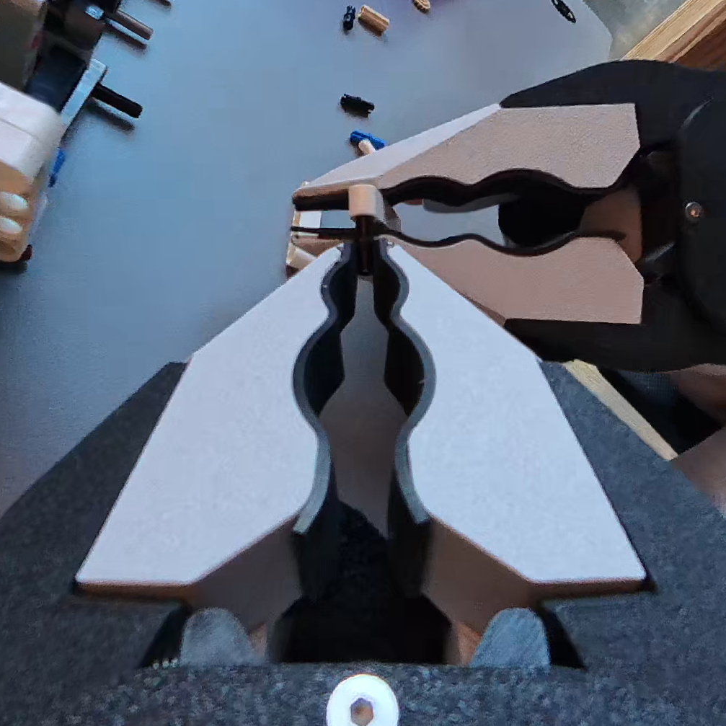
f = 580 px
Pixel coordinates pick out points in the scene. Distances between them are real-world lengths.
The spot at column 365, row 29 from the spot at column 693, row 610, distance? No need to be exact. Answer in a sentence.
The actual distance between the spot at column 365, row 29 and the spot at column 693, row 610 is close to 32 cm.
What's the z-distance of the spot at column 144, row 394 from the camera? No need to be exact. Answer in a sentence.
The camera's distance to the spot at column 144, row 394 comes out to 9 cm.
Which is closer to where the photo was taken from, the spot at column 516, row 580 or the spot at column 17, row 138? Answer in a sentence.
In the depth comparison of the spot at column 516, row 580 and the spot at column 17, row 138, the closer one is the spot at column 516, row 580.
which is deeper the spot at column 552, row 245 or the spot at column 693, row 610
Answer in a sentence.
Looking at the spot at column 552, row 245 and the spot at column 693, row 610, the one further back is the spot at column 552, row 245.
